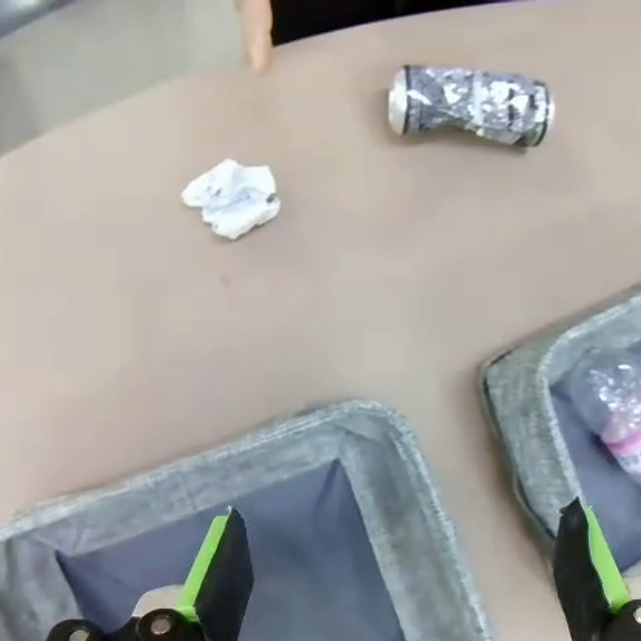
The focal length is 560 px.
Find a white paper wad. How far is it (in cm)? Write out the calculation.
Position in the image: (231, 199)
Edge pixels: (200, 215), (274, 176)
Apparent size = sqrt((274 - 200)^2 + (215 - 176)^2) = 84 px
Physical size: about 5.6 cm
Distance from the camera = focal length * physical size / apparent size = 560 * 5.6 / 84 = 37.3 cm
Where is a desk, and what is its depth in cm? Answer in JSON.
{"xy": [104, 307], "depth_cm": 35.2}
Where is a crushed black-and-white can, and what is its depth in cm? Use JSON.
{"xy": [472, 107], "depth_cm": 34.7}
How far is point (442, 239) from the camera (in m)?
0.384
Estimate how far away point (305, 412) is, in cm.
36.3
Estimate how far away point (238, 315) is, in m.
0.363
